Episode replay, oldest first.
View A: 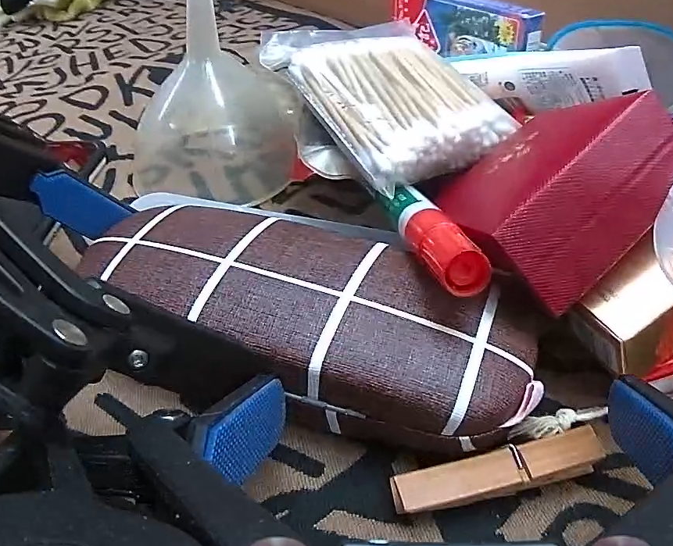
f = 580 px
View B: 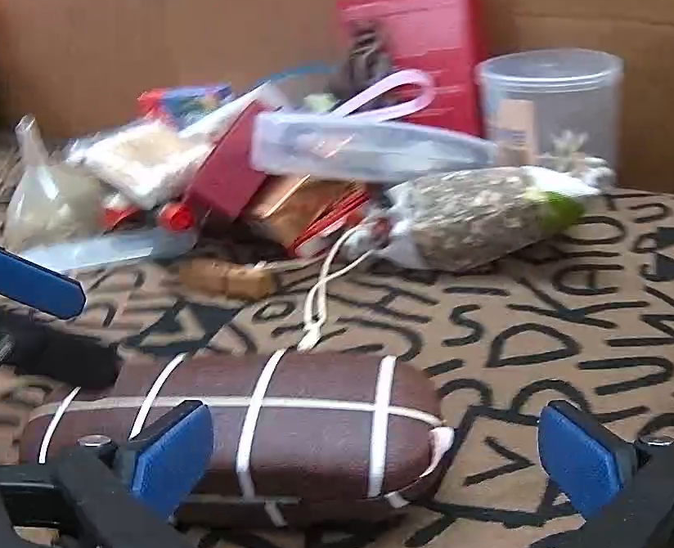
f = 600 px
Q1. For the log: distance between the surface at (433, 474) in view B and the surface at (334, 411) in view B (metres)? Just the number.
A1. 0.036

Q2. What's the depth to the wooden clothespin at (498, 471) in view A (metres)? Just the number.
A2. 0.147

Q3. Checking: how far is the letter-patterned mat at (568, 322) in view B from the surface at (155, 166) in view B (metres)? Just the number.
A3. 0.280

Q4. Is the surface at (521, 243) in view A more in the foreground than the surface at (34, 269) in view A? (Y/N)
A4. N

